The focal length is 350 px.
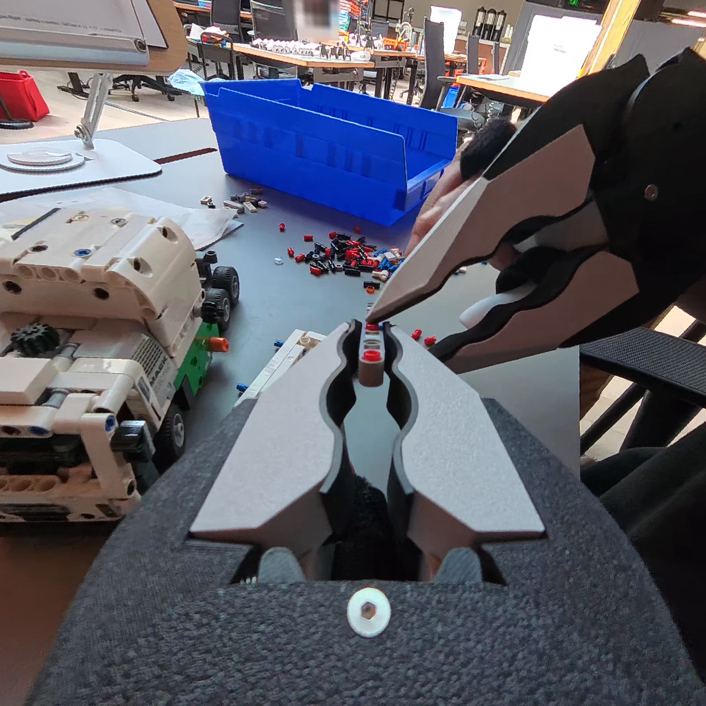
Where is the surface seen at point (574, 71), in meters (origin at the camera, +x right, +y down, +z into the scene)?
(1.850, -2.306, 2.889)

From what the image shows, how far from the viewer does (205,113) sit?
3471 millimetres

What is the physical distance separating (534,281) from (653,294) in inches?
1.79

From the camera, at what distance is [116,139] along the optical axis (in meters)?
0.59

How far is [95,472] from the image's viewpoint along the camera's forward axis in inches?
5.76

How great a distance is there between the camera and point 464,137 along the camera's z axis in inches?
114.44

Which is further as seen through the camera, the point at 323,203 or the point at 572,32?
the point at 572,32

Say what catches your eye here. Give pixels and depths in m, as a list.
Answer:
- light grey Technic beam (371,364): 0.111 m
- blue bin (327,153): 0.432 m

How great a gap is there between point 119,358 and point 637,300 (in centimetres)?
20.9

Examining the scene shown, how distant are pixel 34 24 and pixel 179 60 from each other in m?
0.14

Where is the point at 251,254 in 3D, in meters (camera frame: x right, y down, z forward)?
(-0.099, -0.098, 0.368)

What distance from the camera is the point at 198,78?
2.69 metres

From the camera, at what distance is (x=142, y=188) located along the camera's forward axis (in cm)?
46.5

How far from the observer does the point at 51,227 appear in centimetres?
16.8

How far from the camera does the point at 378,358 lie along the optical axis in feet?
0.37

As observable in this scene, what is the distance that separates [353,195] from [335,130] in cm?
7.0

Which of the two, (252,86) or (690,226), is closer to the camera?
(690,226)

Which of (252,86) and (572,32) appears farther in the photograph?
(572,32)
